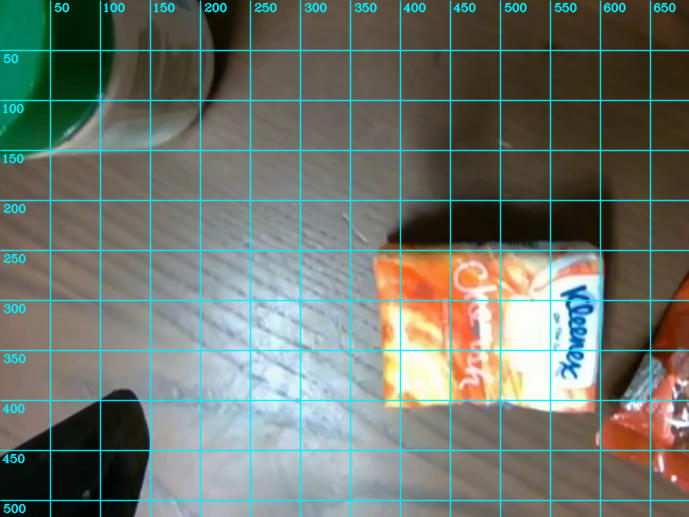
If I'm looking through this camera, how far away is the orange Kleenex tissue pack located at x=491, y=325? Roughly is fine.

About 169 mm

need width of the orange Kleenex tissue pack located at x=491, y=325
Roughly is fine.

About 68 mm

